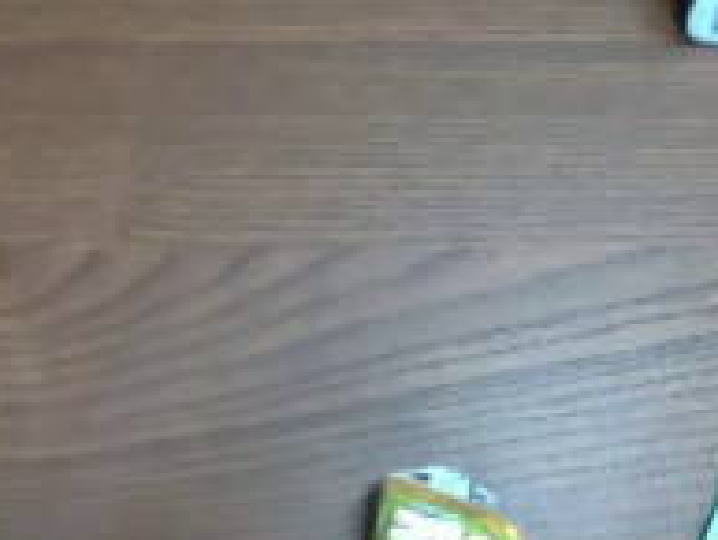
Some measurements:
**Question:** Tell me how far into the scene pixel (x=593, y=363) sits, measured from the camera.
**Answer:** Approximately 18.8 in.

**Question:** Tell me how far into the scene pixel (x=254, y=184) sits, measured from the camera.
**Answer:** Approximately 19.6 in.

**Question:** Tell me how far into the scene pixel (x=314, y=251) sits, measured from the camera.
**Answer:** Approximately 19.3 in.

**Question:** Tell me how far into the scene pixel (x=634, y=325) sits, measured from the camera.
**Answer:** Approximately 19.0 in.

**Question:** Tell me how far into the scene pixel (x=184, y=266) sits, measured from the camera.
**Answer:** Approximately 19.2 in.

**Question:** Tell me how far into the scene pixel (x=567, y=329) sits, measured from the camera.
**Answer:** Approximately 19.0 in.

